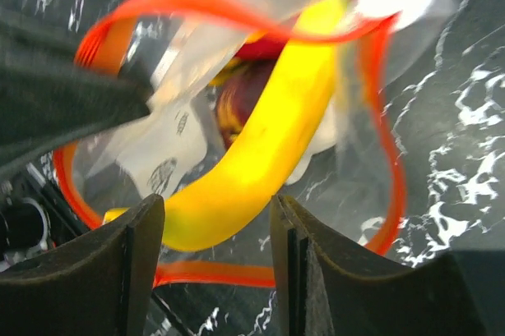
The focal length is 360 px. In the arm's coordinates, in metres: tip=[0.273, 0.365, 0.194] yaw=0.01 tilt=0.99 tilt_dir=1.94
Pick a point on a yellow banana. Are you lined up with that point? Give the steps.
Yellow banana: at (212, 209)
Going straight down, the gripper lands at: (237, 197)
Offset right in the picture ≈ -0.010 m
Offset up in the picture ≈ -0.006 m
Picture right, in the arm's axes = (cos(yaw), sin(yaw)) = (cos(0.01), sin(0.01)) = (1.000, 0.010)
Picture up, in the arm's axes = (-sin(yaw), cos(yaw)) = (-0.010, 1.000)
Move = offset right · picture right + offset up · picture up = -0.010 · (1.000, 0.010) + (-0.006) · (-0.010, 1.000) = (-0.010, -0.006) m
Goal = tip + move = (0.273, 0.365) + (-0.010, -0.006) = (0.263, 0.359) m
Length of the move = √((-0.010)² + (-0.006)²) = 0.012 m
Lined up (within 0.02 m)? 0.012 < 0.02, so yes
